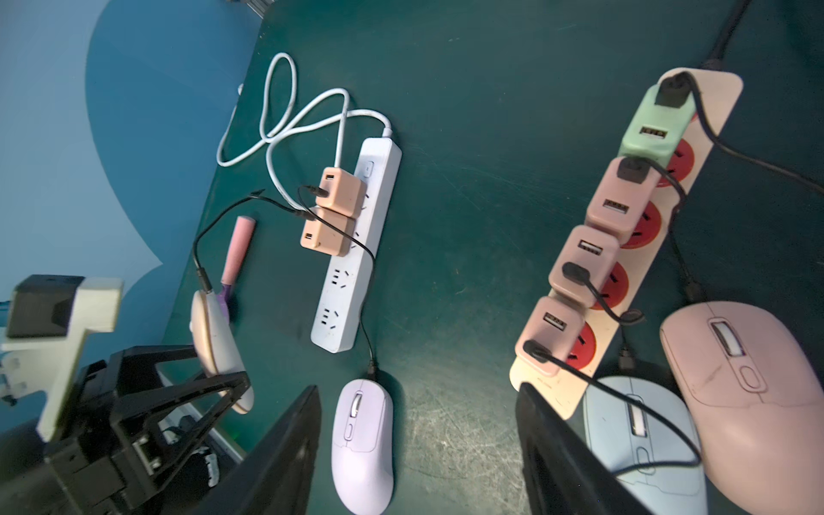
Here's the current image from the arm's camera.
Give me the fingertip distance to the white power strip at column 347, row 274.
Answer:
23.8 centimeters
